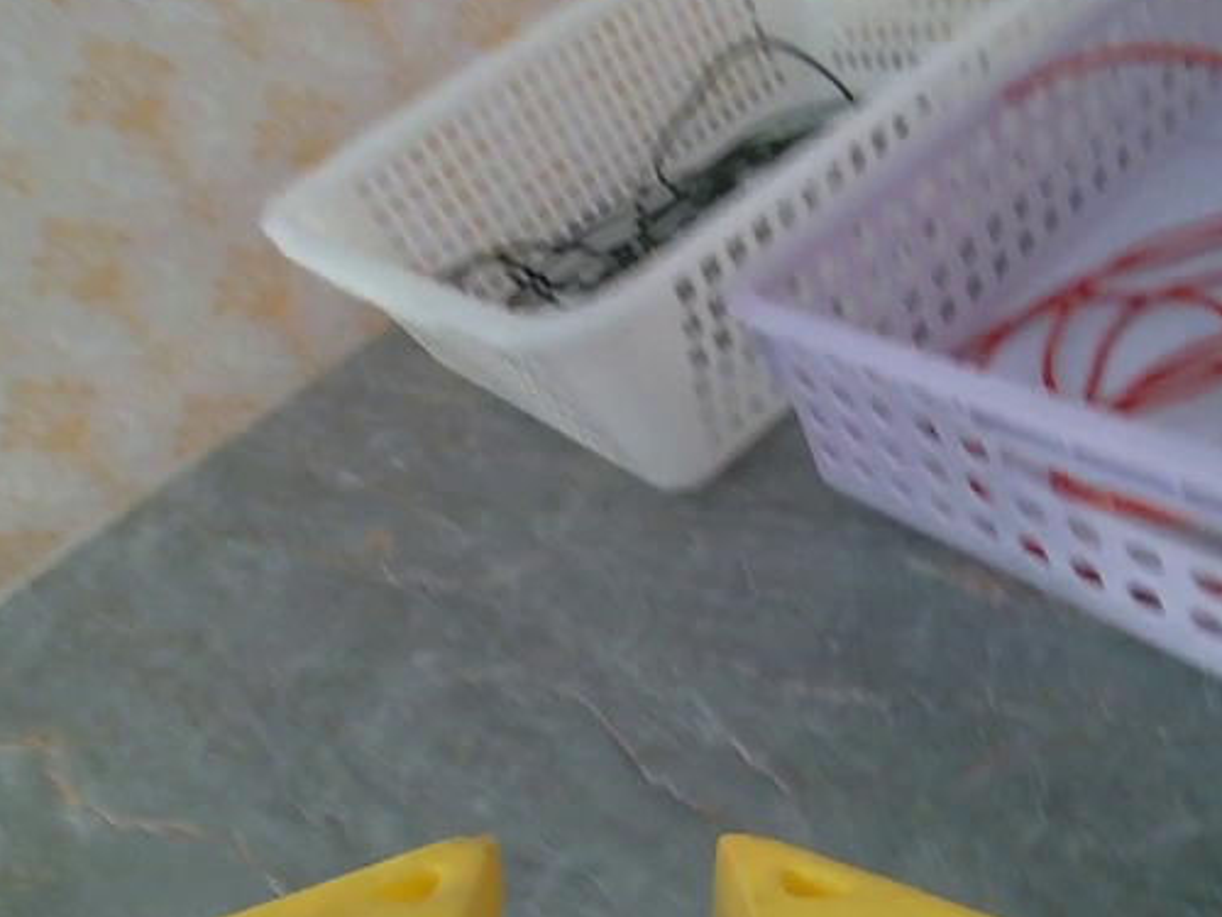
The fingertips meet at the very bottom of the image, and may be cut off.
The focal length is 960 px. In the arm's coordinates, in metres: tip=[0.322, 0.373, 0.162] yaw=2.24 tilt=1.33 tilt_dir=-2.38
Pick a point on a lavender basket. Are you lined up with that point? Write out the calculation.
Lavender basket: pixel (1088, 495)
Where the gripper would land if lowered vertically: below the image
Gap right in the image ≈ 0.085 m
Gap up in the image ≈ 0.117 m
Image right, in the arm's axes = (cos(yaw), sin(yaw)) = (cos(2.24), sin(2.24)) = (-0.620, 0.784)
Image up, in the arm's axes = (-sin(yaw), cos(yaw)) = (-0.784, -0.620)
Move = gap right * image right + gap up * image up = 0.085 * (-0.620, 0.784) + 0.117 * (-0.784, -0.620) = (-0.144, -0.006) m
Target = tip + move = (0.322, 0.373) + (-0.144, -0.006) = (0.178, 0.367) m
Distance to move = sqrt((-0.144)^2 + (-0.006)^2) = 0.144 m
Lined up (within 0.02 m)? 0.144 >= 0.02, so no
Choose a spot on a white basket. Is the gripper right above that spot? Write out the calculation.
White basket: pixel (553, 177)
Where the gripper would land if lowered vertically: below the image
Gap right in the image ≈ -0.059 m
Gap up in the image ≈ 0.435 m
Image right, in the arm's axes = (cos(yaw), sin(yaw)) = (cos(2.24), sin(2.24)) = (-0.620, 0.784)
Image up, in the arm's axes = (-sin(yaw), cos(yaw)) = (-0.784, -0.620)
Move = gap right * image right + gap up * image up = -0.059 * (-0.620, 0.784) + 0.435 * (-0.784, -0.620) = (-0.304, -0.316) m
Target = tip + move = (0.322, 0.373) + (-0.304, -0.316) = (0.018, 0.057) m
Distance to move = sqrt((-0.304)^2 + (-0.316)^2) = 0.438 m
Lined up (within 0.02 m)? 0.438 >= 0.02, so no
